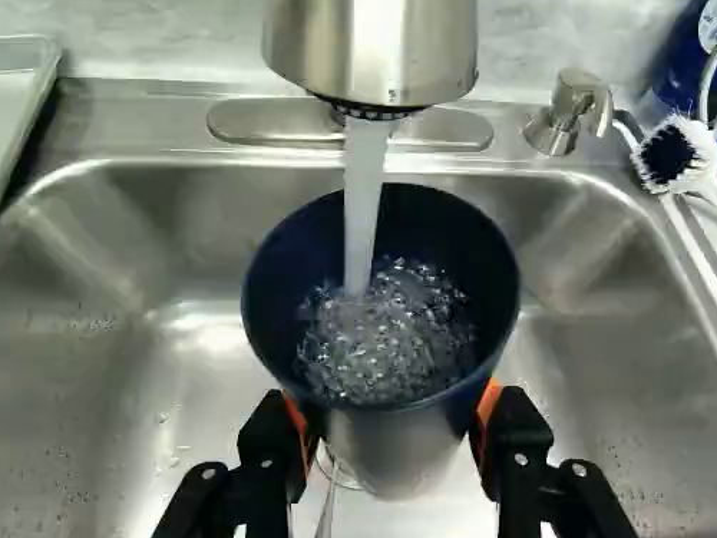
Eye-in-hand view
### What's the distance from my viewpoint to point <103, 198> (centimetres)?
It's 31.5 centimetres away.

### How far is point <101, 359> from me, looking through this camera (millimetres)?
The depth is 349 millimetres.

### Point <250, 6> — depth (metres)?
Point <250, 6> sits about 0.332 metres away.

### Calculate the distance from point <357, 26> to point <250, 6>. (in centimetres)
Around 32.5 centimetres.

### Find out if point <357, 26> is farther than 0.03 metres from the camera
yep

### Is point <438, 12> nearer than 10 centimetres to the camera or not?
yep

